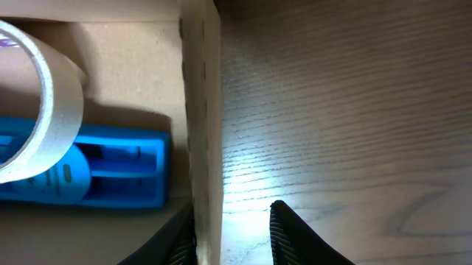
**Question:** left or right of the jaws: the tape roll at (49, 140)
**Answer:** Left.

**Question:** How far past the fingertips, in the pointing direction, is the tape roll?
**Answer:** 3.7 cm.

